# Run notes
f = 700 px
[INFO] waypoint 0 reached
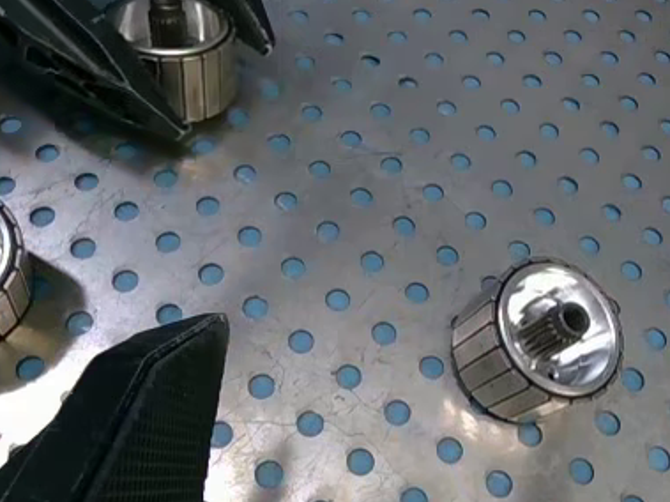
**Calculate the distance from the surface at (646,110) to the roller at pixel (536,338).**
Approximately 118 millimeters.

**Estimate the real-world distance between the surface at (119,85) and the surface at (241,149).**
It's about 39 millimeters.

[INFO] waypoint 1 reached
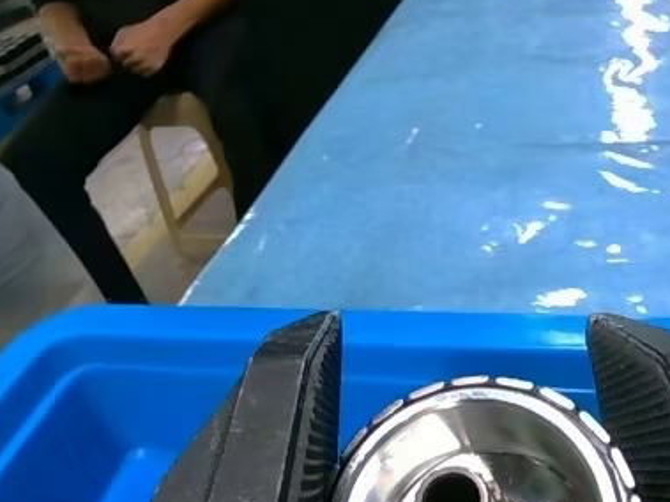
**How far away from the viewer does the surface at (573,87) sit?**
Approximately 381 millimeters.

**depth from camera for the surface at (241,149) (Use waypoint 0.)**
Approximately 204 millimeters.

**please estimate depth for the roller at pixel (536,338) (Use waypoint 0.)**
The roller at pixel (536,338) sits about 155 millimeters away.

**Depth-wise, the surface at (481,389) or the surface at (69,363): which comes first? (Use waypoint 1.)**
The closer one is the surface at (481,389).

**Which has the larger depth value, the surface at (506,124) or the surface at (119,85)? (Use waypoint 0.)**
The surface at (506,124) is the more distant one.

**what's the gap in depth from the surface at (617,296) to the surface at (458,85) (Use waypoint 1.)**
Depth difference is 174 millimeters.

